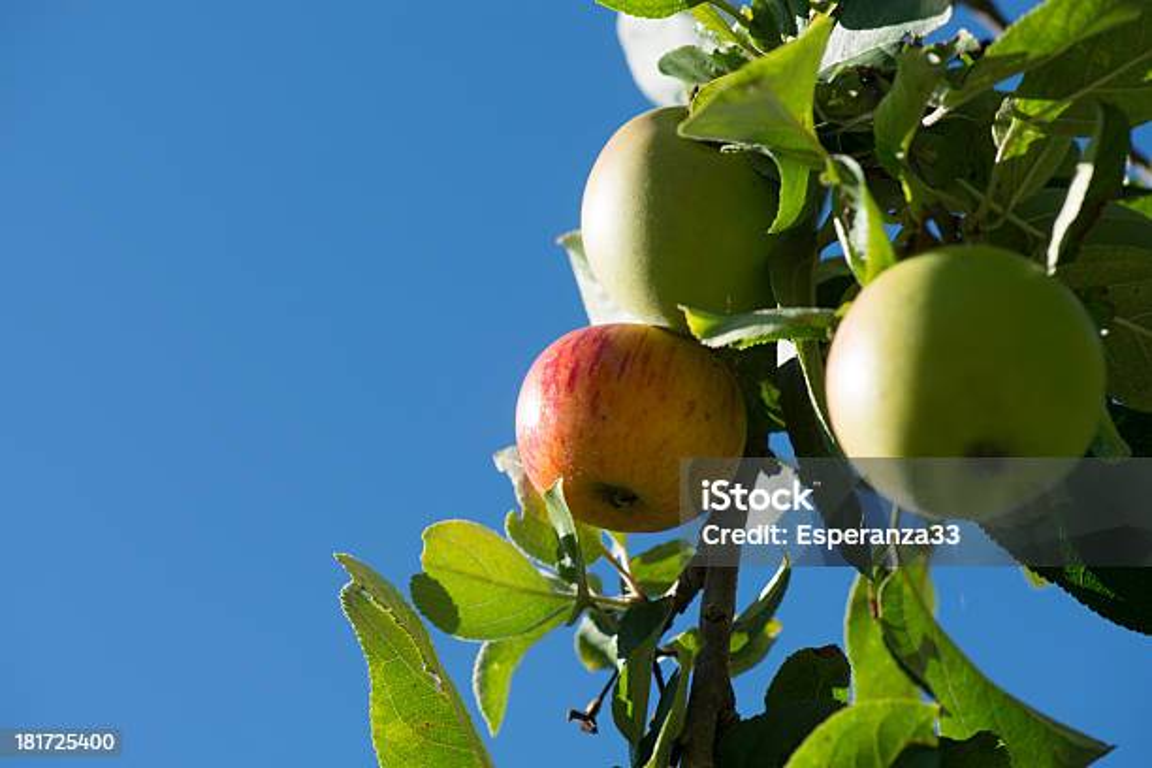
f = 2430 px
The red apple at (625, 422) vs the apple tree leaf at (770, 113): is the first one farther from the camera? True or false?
True.
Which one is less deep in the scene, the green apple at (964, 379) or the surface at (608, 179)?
The green apple at (964, 379).
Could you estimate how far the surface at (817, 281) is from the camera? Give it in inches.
27.9 in.
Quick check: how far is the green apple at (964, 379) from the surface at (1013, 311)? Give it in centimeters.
1.9 cm.
